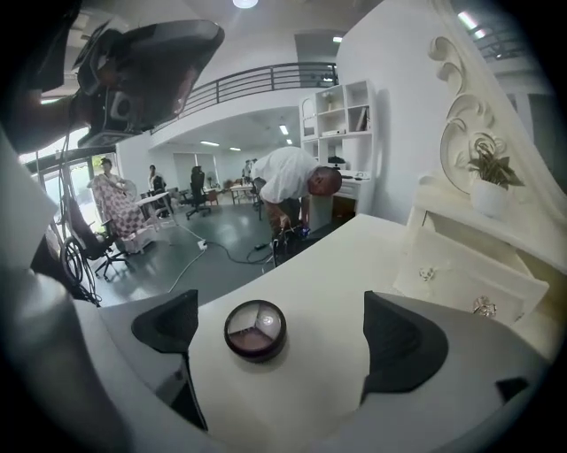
viewer distance to the eyeshadow compact near <256, 329> (centimetres):
9.5
camera-to-spot at <345, 272> distance (centimetres):
16.8
depth of the spot at <238, 260> (centimetres):
141.2
the spot at <293, 309> depth value (centimetres):
13.0
